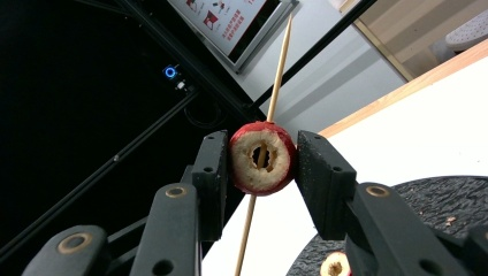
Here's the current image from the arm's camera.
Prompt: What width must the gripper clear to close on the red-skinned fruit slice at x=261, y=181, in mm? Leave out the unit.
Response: 27

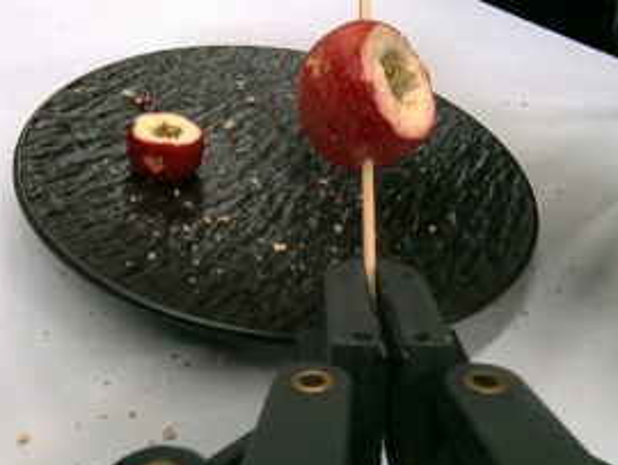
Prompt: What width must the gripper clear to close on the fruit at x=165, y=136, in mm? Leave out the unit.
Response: 28

